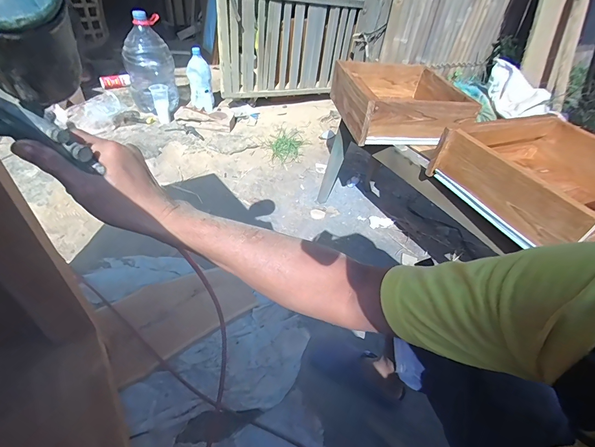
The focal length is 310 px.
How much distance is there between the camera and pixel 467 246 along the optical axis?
4.020ft

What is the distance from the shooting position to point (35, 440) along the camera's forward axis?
1.964 feet

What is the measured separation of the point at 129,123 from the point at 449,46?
2078mm

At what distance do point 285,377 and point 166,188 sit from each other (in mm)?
926

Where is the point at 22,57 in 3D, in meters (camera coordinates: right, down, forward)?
(-0.222, -0.133, 0.247)

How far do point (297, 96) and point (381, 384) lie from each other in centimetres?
168.7

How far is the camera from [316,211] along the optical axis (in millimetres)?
1369

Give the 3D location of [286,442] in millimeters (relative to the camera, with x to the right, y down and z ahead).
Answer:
(-25, 501, 702)

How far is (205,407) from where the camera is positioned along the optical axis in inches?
29.36

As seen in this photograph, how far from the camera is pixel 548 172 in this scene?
85.9 cm

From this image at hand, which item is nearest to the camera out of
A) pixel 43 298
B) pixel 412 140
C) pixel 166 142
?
pixel 43 298

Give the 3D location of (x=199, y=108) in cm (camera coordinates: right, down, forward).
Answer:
(-55.8, -65.1, 173.9)

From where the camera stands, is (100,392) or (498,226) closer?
(100,392)

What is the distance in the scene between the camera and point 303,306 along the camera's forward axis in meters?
0.383

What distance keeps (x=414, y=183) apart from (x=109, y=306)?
3.231ft

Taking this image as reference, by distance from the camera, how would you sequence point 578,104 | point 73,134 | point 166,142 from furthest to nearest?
1. point 578,104
2. point 166,142
3. point 73,134

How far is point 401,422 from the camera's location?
29.41 inches

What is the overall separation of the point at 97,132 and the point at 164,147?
32.0 centimetres

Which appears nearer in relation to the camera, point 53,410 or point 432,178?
point 53,410

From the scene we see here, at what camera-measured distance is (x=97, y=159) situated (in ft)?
1.009

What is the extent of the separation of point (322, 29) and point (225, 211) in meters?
1.294

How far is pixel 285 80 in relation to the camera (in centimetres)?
184.8

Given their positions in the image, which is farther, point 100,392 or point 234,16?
point 234,16
